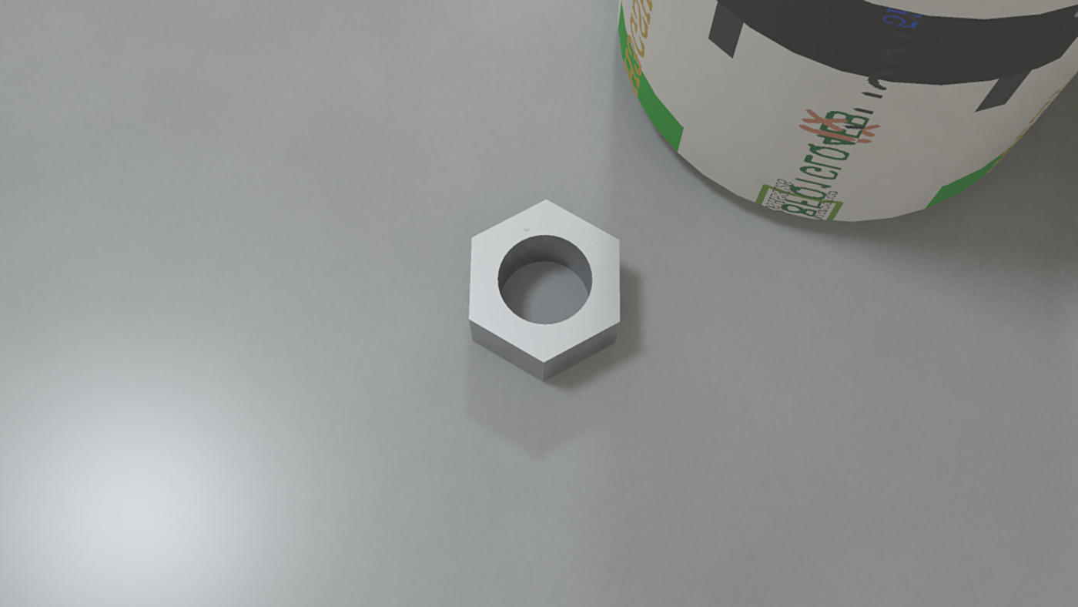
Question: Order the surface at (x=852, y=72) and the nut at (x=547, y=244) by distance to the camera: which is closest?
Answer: the surface at (x=852, y=72)

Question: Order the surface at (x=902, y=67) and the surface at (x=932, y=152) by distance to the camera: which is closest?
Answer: the surface at (x=902, y=67)

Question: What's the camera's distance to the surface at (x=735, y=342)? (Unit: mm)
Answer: 225 millimetres

